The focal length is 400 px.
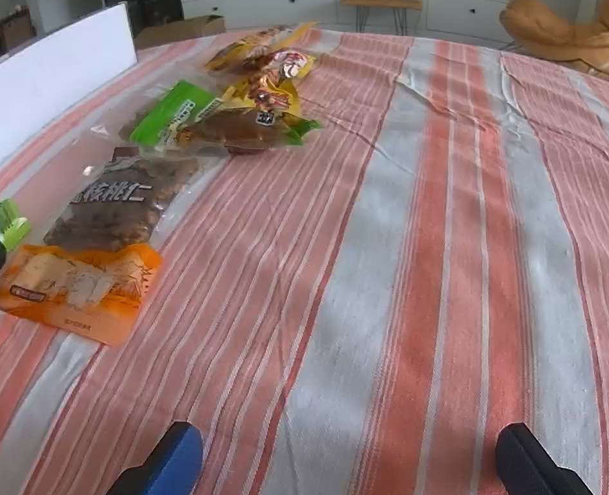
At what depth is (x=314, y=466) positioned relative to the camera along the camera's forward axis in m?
0.101

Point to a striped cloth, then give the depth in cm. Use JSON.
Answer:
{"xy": [479, 252], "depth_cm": 15.8}

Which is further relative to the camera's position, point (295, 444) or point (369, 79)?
point (369, 79)

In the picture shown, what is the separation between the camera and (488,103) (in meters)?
0.279

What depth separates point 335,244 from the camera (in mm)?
169

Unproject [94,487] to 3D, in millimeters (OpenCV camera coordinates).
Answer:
(-71, 73, 99)

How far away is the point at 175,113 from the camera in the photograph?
252 mm

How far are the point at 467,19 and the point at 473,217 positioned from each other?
252.6cm

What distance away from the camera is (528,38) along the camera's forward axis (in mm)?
1336

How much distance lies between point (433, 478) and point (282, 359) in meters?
0.062

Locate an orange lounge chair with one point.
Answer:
(593, 37)

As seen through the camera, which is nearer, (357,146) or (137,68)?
(357,146)

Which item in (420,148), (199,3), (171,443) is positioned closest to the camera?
(171,443)

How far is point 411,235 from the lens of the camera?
0.169 meters

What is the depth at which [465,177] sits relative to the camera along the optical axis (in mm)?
200

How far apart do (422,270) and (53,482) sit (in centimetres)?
16.1

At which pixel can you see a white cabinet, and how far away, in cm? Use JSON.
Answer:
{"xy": [311, 2], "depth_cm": 232.0}

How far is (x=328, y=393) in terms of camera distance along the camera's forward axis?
0.118m

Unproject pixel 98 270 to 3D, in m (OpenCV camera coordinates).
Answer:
(-0.094, 0.007, 0.164)

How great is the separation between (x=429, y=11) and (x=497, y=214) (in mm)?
2523
